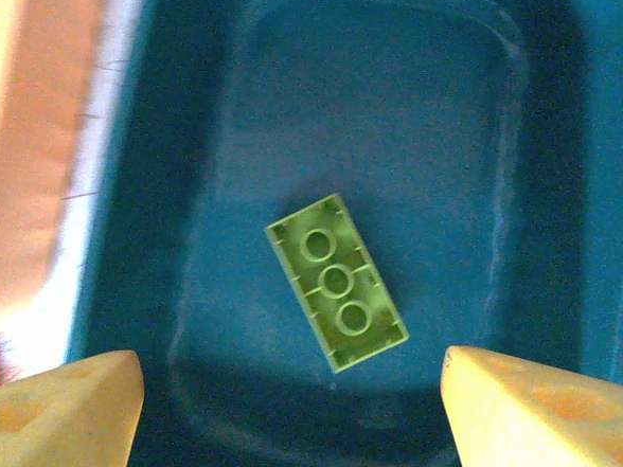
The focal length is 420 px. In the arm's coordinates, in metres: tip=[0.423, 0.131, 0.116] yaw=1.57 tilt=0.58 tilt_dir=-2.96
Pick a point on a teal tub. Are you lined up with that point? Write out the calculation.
Teal tub: pixel (401, 107)
Going straight down, the gripper lands at: (310, 325)
Gap right in the picture ≈ 0.043 m
Gap up in the picture ≈ 0.095 m
Picture right, in the arm's axes = (cos(yaw), sin(yaw)) = (cos(1.57), sin(1.57)) = (0.001, 1.000)
Picture up, in the arm's axes = (-sin(yaw), cos(yaw)) = (-1.000, 0.001)
Move = gap right * picture right + gap up * picture up = 0.043 * (0.001, 1.000) + 0.095 * (-1.000, 0.001) = (-0.095, 0.043) m
Goal = tip + move = (0.423, 0.131) + (-0.095, 0.043) = (0.328, 0.174) m
Length of the move = sqrt((-0.095)^2 + 0.043^2) = 0.104 m
Lined up (within 0.02 m)? 0.104 >= 0.02, so no
